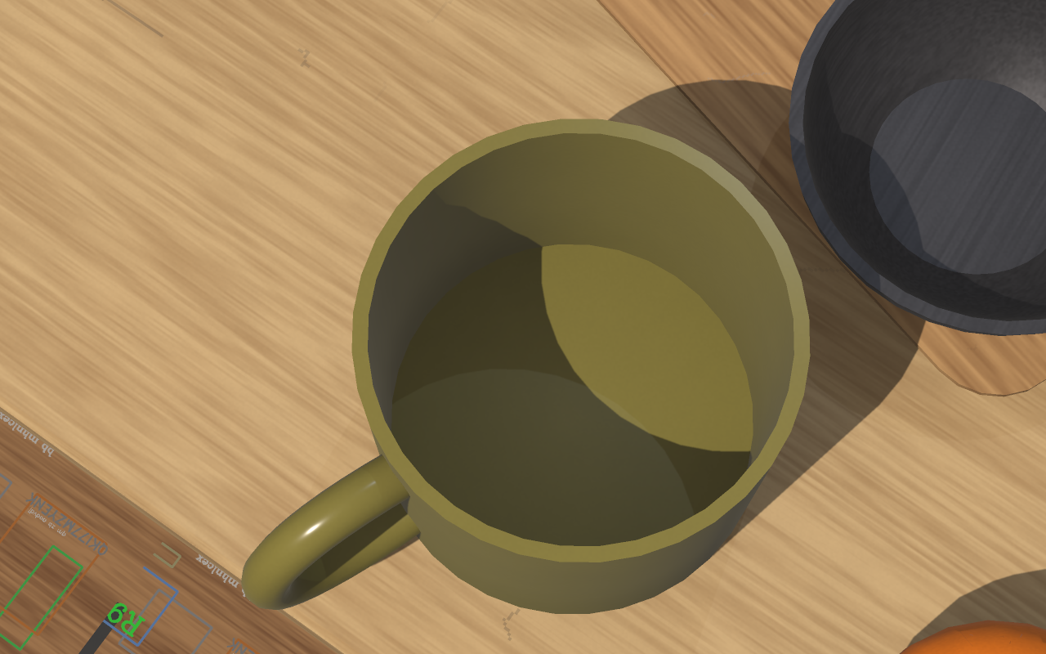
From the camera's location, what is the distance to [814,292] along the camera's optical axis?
18.94 inches

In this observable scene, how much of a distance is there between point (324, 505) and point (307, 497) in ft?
0.233

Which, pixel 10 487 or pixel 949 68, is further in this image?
pixel 10 487

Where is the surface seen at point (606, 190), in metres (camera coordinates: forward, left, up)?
(0.441, -0.018, 0.028)

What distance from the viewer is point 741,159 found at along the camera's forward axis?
19.26 inches

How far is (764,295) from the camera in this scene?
42.4cm

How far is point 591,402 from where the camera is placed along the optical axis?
470 millimetres

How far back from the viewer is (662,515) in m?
0.464

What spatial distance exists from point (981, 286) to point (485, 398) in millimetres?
114

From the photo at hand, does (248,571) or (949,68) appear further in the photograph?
(949,68)

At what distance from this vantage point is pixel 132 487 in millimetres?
470

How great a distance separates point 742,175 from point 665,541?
0.127m

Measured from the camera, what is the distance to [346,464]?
47.1 cm

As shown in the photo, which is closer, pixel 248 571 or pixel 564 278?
pixel 248 571

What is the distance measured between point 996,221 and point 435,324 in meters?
0.129

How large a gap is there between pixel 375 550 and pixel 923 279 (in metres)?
0.136

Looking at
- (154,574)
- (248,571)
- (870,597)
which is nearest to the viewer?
(248,571)

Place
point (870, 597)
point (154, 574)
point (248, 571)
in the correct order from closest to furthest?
point (248, 571) → point (870, 597) → point (154, 574)

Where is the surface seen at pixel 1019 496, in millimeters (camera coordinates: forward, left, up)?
(469, -110, -38)

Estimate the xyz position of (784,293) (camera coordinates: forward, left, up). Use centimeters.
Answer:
(40.4, -5.0, 0.6)

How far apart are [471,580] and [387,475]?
0.204 feet

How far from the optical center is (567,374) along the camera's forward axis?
18.58 inches

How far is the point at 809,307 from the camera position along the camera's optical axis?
480 millimetres
